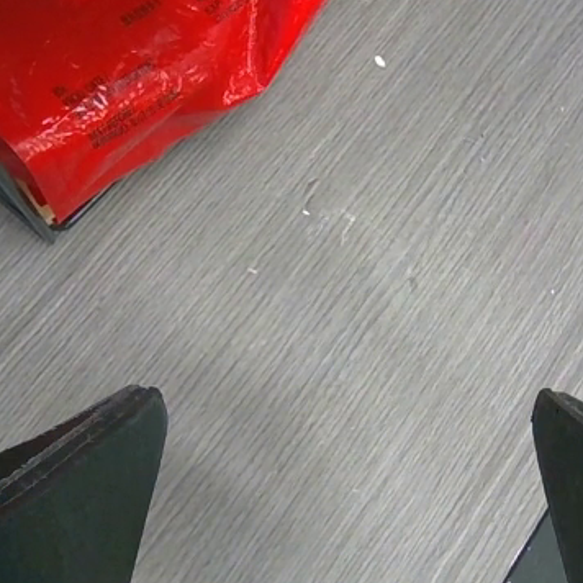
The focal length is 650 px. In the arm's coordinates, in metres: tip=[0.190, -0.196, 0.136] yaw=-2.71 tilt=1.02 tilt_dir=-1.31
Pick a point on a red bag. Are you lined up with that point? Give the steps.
Red bag: at (82, 61)
Spot straight below the gripper: (270, 402)
Gap right in the image: about -0.067 m
Gap up in the image: about 0.098 m
Image right, in the arm's axes = (cos(yaw), sin(yaw)) = (cos(-2.71), sin(-2.71)) = (-0.908, -0.418)
Image up, in the arm's axes = (-sin(yaw), cos(yaw)) = (0.418, -0.908)
Move = gap right * image right + gap up * image up = -0.067 * (-0.908, -0.418) + 0.098 * (0.418, -0.908) = (0.102, -0.061) m
New position = tip + move = (0.190, -0.196) + (0.102, -0.061) = (0.292, -0.257) m
Length of the move = sqrt(0.102^2 + (-0.061)^2) = 0.119 m
Lined up (within 0.02 m)? 0.119 >= 0.02, so no
